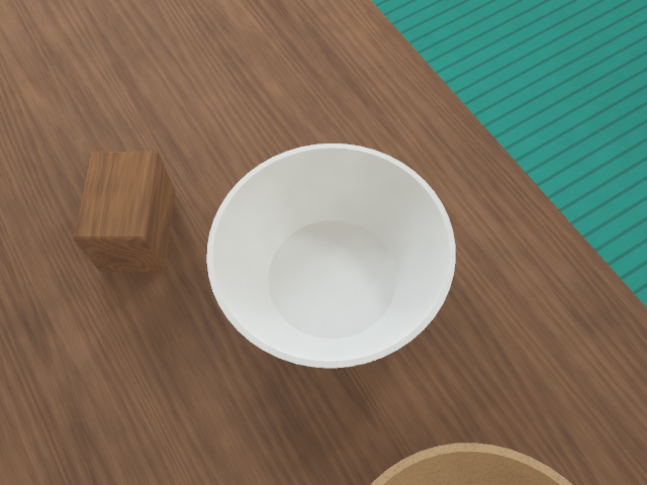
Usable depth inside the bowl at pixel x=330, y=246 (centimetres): 5.4
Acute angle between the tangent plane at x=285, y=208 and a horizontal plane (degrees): 53
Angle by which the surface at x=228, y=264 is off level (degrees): 61
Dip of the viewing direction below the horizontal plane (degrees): 64
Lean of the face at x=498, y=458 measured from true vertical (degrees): 5
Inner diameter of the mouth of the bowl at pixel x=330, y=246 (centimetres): 16.5
